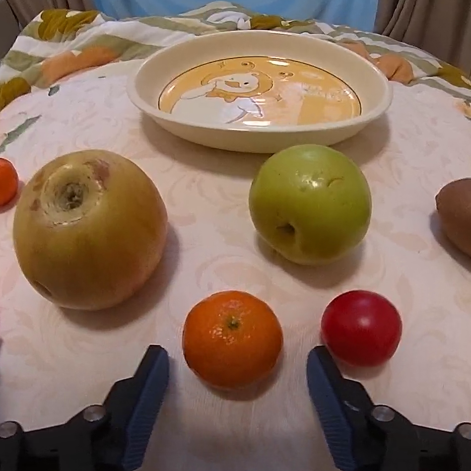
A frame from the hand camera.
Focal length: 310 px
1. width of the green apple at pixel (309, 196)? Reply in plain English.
Maybe 5.1 cm.
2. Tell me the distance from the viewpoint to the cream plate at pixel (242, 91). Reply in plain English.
The depth is 22.1 cm.
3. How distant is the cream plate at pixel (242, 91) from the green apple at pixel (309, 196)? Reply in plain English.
~16.4 cm
